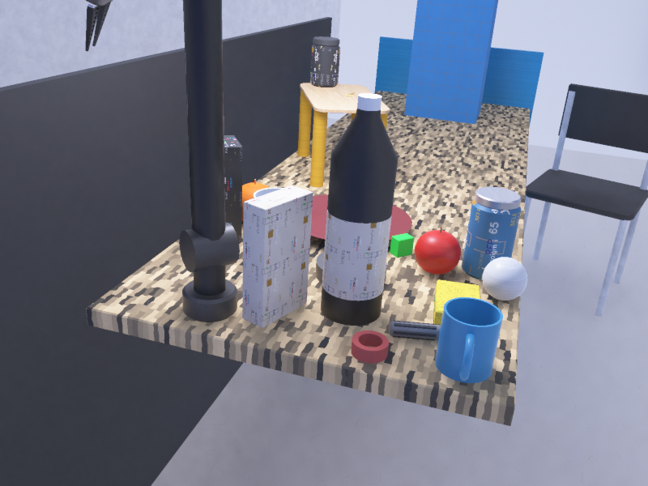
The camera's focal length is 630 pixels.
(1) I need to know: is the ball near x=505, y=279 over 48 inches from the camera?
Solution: no
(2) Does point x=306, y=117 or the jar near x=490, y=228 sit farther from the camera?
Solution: point x=306, y=117
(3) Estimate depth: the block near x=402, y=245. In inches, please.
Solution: around 43.0 inches
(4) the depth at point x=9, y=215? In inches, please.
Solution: around 39.6 inches
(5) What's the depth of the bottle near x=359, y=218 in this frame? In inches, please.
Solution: around 32.3 inches
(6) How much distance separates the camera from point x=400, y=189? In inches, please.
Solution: around 56.5 inches
